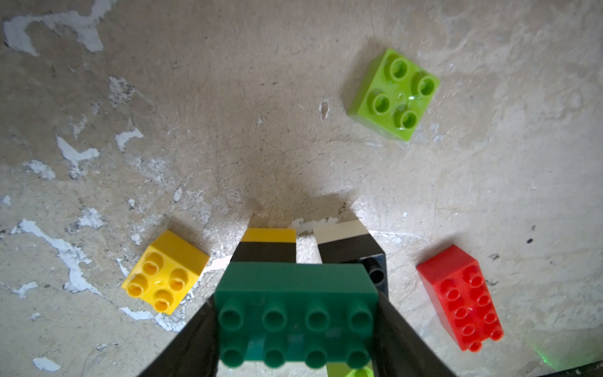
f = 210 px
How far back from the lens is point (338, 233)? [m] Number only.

0.129

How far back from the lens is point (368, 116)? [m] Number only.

0.107

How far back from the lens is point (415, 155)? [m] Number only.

0.134

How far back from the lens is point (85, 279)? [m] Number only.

0.138

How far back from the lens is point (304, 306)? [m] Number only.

0.080

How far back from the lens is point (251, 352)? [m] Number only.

0.082

